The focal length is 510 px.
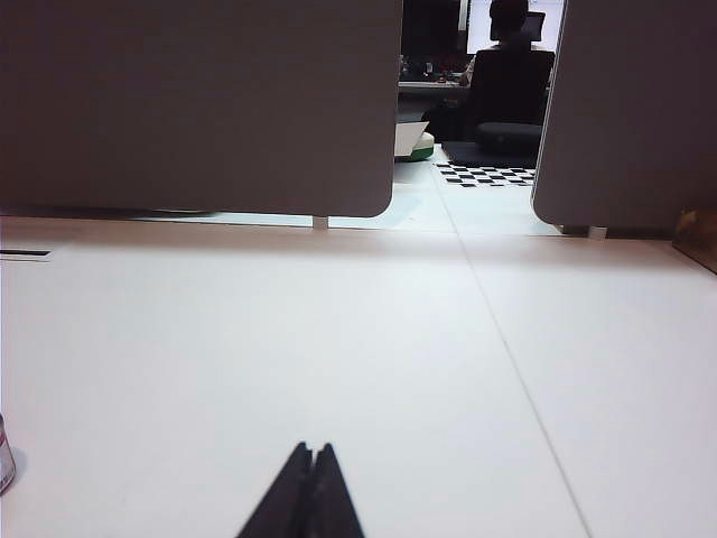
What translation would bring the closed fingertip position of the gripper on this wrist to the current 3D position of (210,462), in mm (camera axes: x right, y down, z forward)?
(-92, 89, 237)

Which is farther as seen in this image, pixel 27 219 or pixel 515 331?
pixel 27 219

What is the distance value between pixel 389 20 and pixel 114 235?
17.95 inches

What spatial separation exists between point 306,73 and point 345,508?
63.6cm

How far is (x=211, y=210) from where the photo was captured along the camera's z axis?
0.73 metres

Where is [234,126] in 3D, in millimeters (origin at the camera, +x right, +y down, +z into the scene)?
(-172, -187, 675)

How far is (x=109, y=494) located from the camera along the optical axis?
1.003 feet

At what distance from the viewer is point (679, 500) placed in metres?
0.32

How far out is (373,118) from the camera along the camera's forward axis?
0.67 metres

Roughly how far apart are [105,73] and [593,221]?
68.9 centimetres

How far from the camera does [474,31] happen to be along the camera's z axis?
11.719 ft

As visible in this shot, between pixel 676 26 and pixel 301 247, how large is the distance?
0.54m

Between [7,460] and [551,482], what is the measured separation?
13.38 inches

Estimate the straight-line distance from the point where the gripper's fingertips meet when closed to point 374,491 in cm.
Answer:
24.4

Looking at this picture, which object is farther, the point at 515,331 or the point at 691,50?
the point at 691,50

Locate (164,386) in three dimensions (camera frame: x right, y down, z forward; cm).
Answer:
(-15.8, 9.3, 40.2)

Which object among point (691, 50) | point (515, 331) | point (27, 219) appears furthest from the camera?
point (27, 219)

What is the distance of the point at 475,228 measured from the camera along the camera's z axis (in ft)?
2.59

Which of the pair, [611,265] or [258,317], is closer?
[258,317]

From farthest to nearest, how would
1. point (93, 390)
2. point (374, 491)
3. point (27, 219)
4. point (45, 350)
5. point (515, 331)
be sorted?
point (27, 219) > point (515, 331) > point (45, 350) > point (93, 390) > point (374, 491)

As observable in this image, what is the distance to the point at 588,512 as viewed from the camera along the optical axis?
0.31m

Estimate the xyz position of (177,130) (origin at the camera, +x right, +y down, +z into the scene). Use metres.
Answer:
(-0.249, -0.182, 0.679)

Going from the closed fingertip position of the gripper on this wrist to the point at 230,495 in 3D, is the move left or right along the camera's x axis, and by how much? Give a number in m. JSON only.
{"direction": "left", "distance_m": 0.072}

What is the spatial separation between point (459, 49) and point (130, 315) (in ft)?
11.87

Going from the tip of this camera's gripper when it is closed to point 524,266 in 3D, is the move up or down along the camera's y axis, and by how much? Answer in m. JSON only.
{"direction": "up", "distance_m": 0.039}

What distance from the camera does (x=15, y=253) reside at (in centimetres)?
62.6

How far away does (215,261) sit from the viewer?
63.0cm
